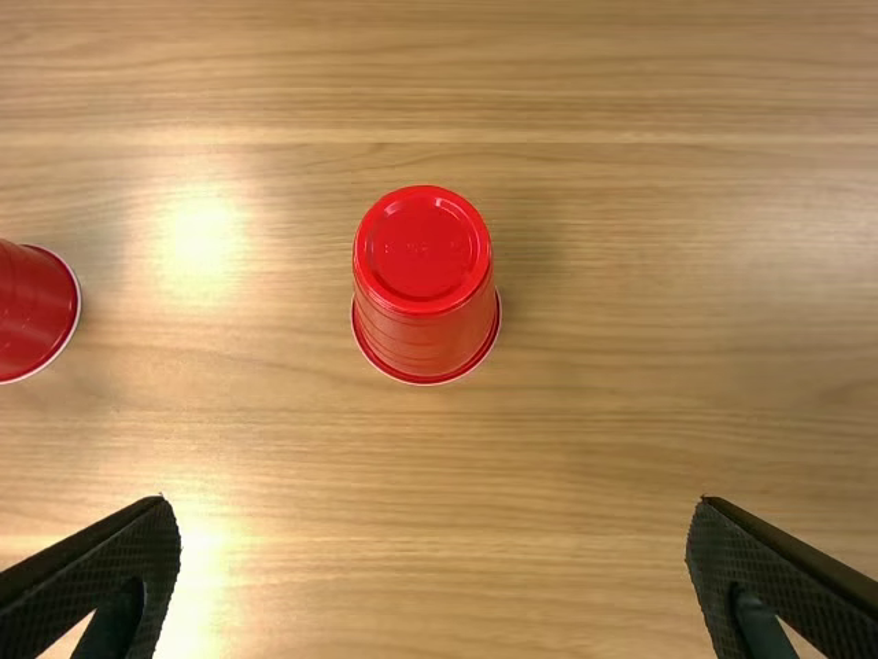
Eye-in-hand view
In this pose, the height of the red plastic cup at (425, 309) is 4.6 inches.
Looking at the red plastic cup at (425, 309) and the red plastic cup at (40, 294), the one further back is the red plastic cup at (40, 294).
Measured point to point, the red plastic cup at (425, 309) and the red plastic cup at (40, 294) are 10.1 inches apart.
